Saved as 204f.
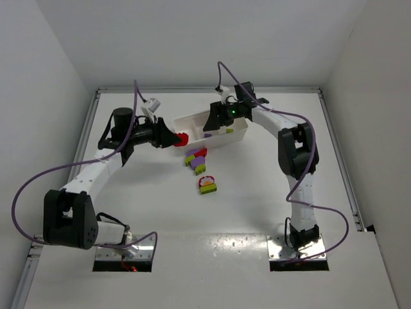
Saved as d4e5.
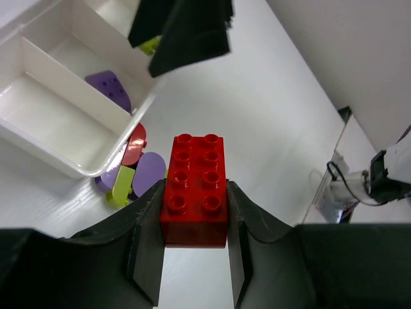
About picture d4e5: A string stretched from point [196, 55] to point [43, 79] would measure nineteen centimetres.
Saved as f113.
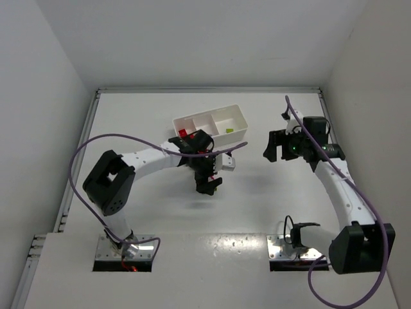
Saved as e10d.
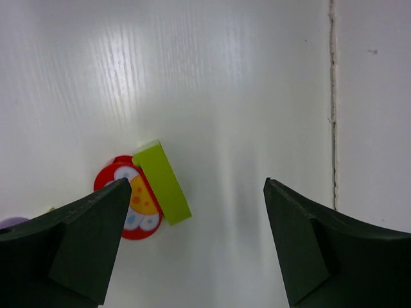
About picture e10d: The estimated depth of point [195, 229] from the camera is twenty-three centimetres.
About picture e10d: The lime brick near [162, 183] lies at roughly nineteen centimetres from the camera.
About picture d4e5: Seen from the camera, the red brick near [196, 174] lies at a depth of fourteen centimetres.
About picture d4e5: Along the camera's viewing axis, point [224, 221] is eleven centimetres out.
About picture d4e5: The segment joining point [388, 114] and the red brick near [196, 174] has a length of eighty-one centimetres.
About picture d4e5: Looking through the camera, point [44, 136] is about twenty-nine centimetres away.
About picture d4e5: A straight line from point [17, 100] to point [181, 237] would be twenty-eight centimetres long.
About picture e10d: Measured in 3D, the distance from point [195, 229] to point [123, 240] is six centimetres.
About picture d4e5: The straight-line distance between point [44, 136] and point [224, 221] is twenty-seven centimetres.
